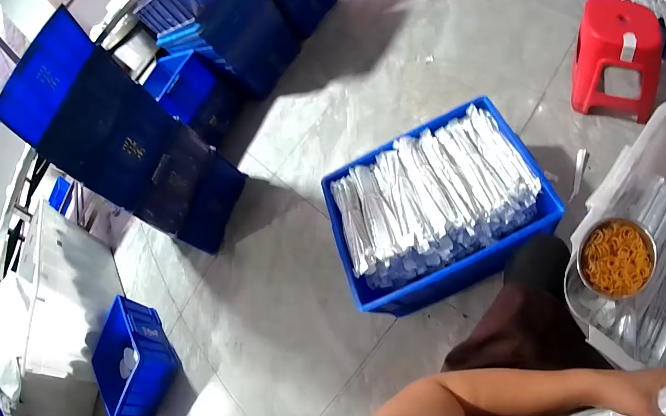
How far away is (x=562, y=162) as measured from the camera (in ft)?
2.746

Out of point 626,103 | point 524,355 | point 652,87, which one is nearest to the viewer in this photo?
point 524,355

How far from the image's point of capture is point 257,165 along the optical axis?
1484 millimetres

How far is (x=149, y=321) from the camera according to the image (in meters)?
1.393

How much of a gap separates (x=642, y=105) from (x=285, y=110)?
1475 millimetres

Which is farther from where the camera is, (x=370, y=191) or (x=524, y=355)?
(x=370, y=191)

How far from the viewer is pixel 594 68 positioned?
685mm

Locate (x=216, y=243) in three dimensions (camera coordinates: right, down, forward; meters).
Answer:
(-0.506, 0.155, 1.380)

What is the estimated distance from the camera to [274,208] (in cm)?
132.1

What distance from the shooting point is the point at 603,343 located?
332 mm

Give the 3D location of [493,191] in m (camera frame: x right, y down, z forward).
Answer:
(0.376, -0.037, 0.728)

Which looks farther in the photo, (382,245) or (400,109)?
(400,109)

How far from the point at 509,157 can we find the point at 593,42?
1.474ft

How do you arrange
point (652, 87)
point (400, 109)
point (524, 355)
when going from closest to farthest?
point (524, 355) → point (652, 87) → point (400, 109)

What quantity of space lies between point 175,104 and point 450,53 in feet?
4.294

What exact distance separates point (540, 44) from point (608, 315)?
1101 mm

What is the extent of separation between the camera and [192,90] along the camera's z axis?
1529 millimetres

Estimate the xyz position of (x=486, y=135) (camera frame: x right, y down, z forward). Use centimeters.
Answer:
(39.3, -18.9, 78.9)

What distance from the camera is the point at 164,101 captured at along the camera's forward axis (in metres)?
1.433

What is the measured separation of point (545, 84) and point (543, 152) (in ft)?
0.987

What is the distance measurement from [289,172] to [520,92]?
0.947 m

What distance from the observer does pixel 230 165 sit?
1419mm

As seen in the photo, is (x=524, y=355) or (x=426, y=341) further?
(x=426, y=341)
